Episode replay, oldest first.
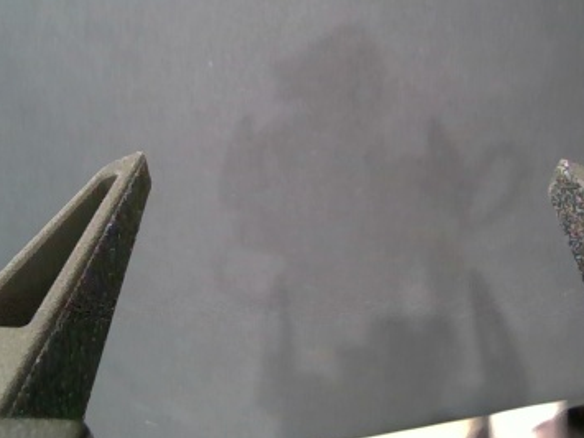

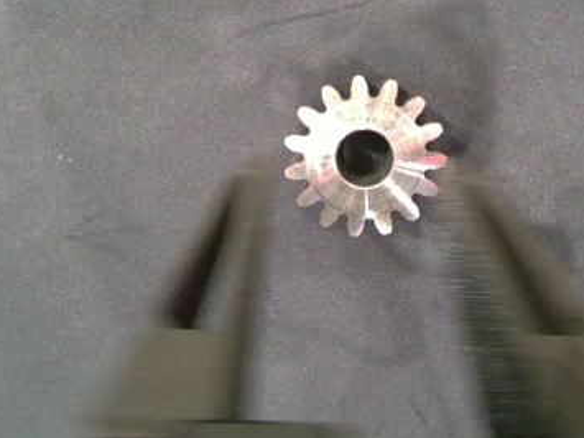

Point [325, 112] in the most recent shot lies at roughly 14.4 cm from the camera.
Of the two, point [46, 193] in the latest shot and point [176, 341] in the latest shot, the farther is point [46, 193] in the latest shot.
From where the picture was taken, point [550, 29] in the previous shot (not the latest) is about 28.0 cm away.
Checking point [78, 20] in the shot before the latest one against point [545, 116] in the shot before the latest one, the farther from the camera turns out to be point [78, 20] in the shot before the latest one.
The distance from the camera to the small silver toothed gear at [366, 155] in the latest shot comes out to 14.8 cm.
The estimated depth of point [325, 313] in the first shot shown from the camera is 28.2 cm.
